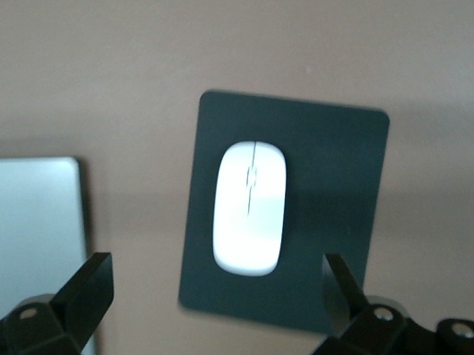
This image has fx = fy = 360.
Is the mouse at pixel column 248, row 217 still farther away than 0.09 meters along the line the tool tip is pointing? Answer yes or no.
Yes
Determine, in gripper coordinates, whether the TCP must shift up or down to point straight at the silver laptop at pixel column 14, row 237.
Down
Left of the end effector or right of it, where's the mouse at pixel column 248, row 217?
Right
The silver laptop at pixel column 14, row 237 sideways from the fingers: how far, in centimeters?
Left: 20.4 centimeters
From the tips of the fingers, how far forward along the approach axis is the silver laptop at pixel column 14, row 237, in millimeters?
Around 168 millimeters
